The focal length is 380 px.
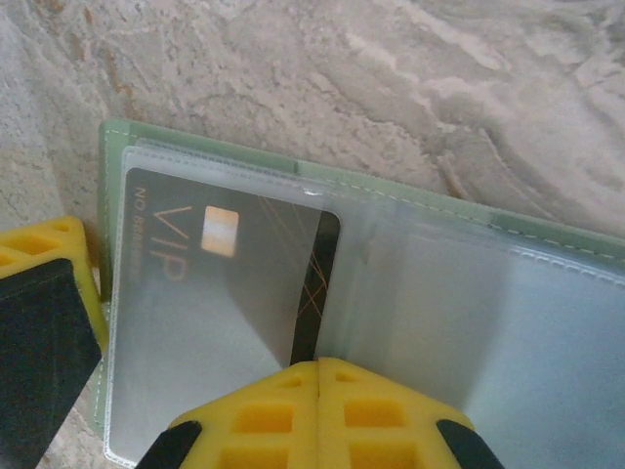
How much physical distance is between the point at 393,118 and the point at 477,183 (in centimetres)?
2.2

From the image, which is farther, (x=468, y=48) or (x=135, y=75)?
(x=135, y=75)

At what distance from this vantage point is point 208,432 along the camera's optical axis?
0.062 metres

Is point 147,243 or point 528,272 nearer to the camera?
point 528,272

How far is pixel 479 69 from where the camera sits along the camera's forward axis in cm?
7.5

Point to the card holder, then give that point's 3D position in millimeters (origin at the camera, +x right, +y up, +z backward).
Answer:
(410, 200), at (21, 7, -82)

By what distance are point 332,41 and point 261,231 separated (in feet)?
0.152

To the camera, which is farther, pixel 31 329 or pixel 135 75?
pixel 135 75

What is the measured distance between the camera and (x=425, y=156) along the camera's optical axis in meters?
0.082

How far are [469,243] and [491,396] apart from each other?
0.034m

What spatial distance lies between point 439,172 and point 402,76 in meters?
0.022

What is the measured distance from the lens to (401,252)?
8.3cm

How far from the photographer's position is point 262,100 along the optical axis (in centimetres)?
9.4

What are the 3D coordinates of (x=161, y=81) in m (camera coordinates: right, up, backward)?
(-0.042, 0.042, -0.104)

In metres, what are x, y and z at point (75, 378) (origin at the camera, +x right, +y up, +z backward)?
(-0.065, -0.039, -0.102)

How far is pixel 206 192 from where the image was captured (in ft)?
0.314

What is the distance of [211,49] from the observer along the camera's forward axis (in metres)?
0.097

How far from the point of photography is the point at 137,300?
108 millimetres
